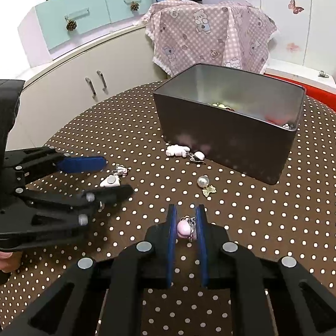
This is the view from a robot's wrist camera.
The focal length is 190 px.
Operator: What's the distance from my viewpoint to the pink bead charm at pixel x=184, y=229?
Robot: Roughly 119 mm from the viewpoint.
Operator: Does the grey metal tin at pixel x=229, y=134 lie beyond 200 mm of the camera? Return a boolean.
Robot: false
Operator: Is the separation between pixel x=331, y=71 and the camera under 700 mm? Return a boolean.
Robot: false
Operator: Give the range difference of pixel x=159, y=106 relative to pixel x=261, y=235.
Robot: Just about 55 mm.
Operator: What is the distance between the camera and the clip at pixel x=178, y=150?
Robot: The depth is 209 mm.
